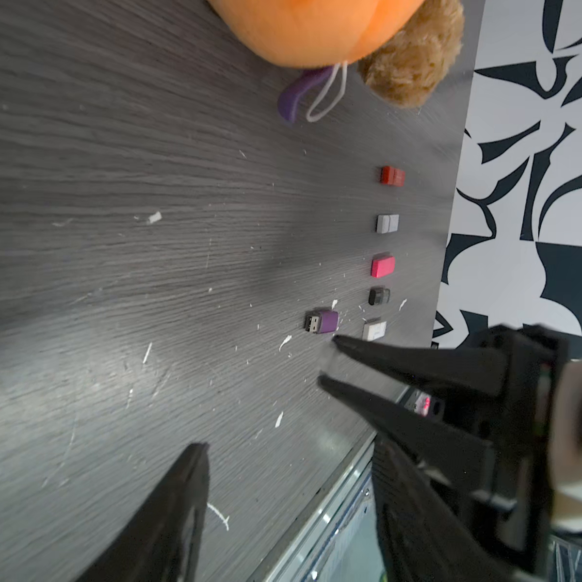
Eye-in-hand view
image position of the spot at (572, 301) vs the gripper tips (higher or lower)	higher
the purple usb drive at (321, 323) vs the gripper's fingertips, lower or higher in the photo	higher
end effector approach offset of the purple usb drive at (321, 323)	6 inches
